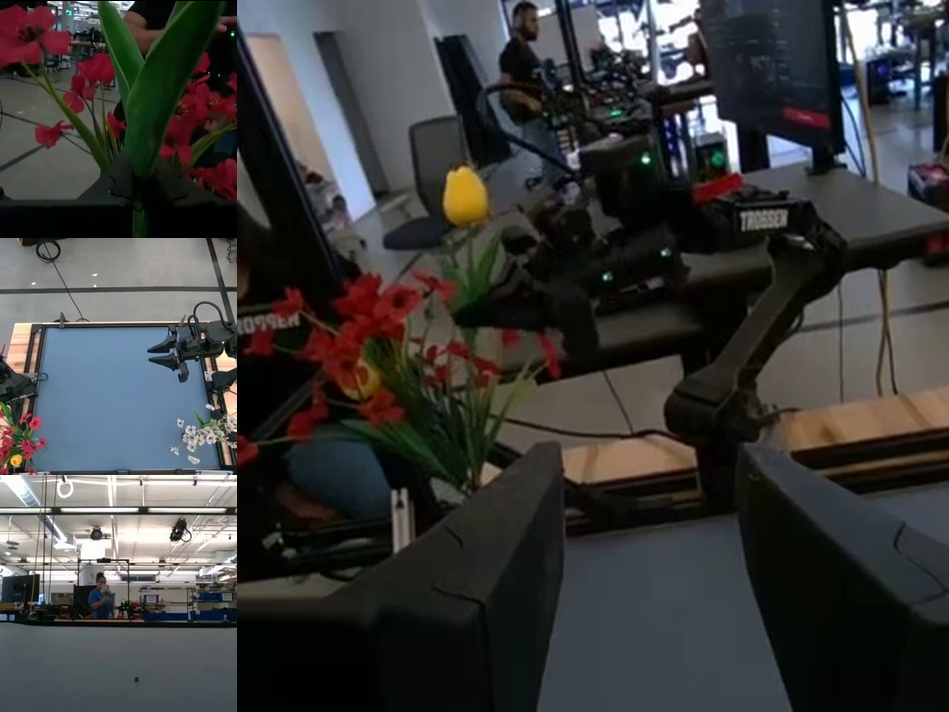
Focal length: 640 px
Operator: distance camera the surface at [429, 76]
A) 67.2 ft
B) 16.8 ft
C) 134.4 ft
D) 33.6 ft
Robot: B
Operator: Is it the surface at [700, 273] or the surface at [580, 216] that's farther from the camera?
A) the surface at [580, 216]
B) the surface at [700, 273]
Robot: B
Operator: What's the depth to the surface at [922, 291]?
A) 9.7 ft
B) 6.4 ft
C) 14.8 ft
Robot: A
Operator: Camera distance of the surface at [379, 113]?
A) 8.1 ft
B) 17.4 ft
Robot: B
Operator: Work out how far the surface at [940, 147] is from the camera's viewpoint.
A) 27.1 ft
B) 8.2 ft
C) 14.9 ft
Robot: C
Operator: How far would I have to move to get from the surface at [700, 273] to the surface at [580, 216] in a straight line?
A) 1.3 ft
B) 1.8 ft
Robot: B
